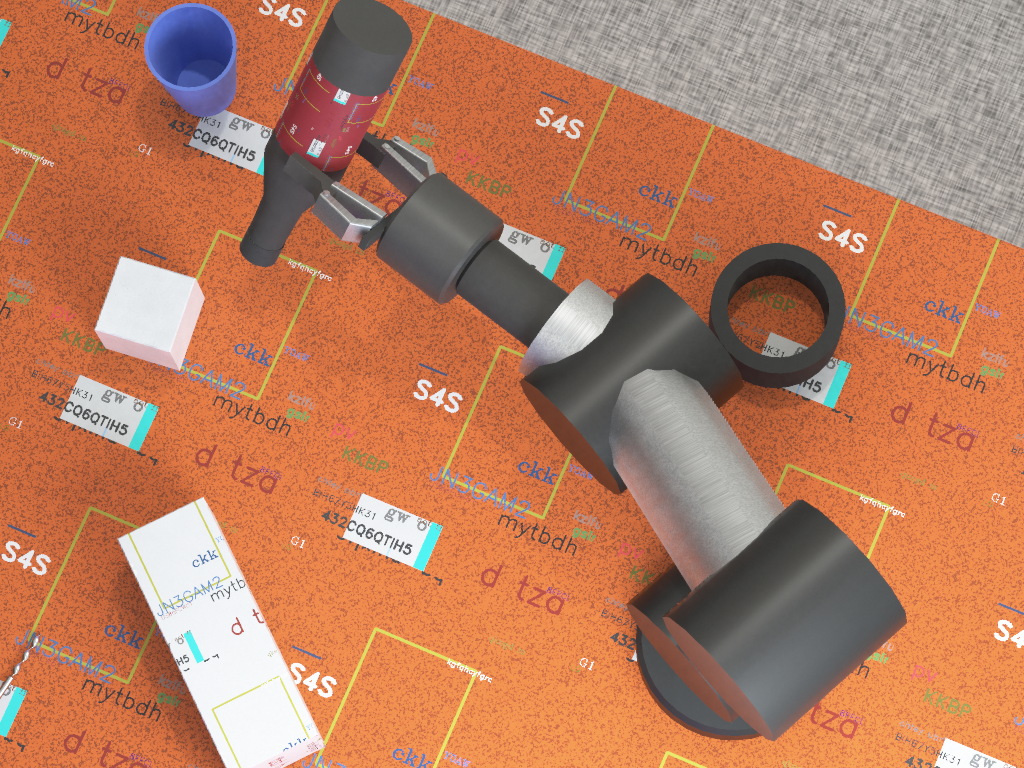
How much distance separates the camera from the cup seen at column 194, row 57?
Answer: 2.49 meters
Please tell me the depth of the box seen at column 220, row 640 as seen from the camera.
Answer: 2.32 meters
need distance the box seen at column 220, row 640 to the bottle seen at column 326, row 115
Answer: 0.39 meters
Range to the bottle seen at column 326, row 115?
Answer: 2.27 meters
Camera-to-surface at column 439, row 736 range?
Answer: 2.38 meters
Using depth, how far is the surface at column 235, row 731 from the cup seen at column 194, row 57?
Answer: 0.54 meters
